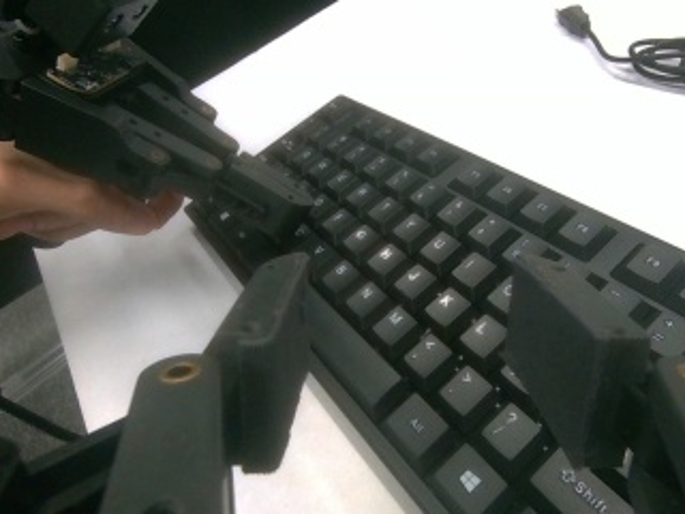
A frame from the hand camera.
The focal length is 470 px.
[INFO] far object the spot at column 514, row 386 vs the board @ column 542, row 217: The board @ column 542, row 217
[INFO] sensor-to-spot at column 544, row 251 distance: 17.6 cm
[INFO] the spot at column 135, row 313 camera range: 26.3 cm
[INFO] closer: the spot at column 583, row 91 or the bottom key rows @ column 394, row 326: The bottom key rows @ column 394, row 326
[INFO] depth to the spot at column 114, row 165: 18.5 cm
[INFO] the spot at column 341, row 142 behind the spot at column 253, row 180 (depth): 5.7 cm
